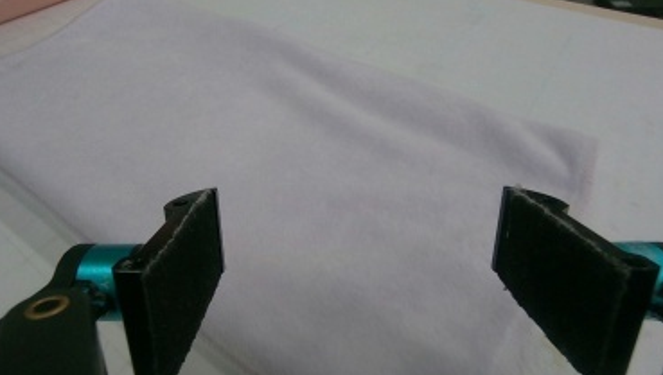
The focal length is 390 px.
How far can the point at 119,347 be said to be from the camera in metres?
0.143

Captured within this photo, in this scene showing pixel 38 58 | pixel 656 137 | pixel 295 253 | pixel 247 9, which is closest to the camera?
pixel 295 253

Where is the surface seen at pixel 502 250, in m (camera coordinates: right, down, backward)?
(0.042, 0.016, -0.098)

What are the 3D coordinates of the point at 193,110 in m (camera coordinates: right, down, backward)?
(-0.089, -0.050, -0.249)

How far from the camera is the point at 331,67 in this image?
283 mm

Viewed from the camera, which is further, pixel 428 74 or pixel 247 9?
pixel 247 9

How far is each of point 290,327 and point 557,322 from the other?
3.87 inches

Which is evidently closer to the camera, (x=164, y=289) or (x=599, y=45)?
(x=164, y=289)

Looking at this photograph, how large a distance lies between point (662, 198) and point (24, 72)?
0.414 meters

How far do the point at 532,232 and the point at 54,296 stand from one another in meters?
0.094

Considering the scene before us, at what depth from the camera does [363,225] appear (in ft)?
0.607

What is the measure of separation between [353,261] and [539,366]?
0.261 feet

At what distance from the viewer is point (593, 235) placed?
0.076m

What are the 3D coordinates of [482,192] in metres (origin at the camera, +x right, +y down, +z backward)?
(0.076, 0.003, -0.199)

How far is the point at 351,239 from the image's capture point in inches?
7.05

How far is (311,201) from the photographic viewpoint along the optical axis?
195 mm

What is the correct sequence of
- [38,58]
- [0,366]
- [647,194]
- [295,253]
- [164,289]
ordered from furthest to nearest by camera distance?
[38,58] → [647,194] → [295,253] → [164,289] → [0,366]

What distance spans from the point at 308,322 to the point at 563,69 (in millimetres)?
253

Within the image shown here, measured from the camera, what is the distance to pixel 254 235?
0.592 feet

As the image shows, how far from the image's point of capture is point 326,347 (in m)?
0.145

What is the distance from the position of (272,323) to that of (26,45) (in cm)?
33.1

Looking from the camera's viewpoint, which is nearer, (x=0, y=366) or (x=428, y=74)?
(x=0, y=366)

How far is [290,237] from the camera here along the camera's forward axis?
0.180 meters
